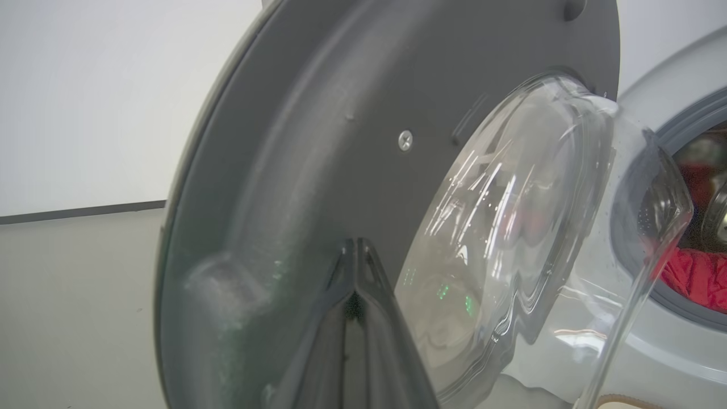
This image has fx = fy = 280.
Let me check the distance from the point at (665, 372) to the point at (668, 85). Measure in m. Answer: 0.43 meters
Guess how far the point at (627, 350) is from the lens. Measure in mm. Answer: 432 millimeters
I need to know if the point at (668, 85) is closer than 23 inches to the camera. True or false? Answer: true
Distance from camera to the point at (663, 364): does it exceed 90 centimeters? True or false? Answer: false
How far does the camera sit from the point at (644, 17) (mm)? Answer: 283 millimeters
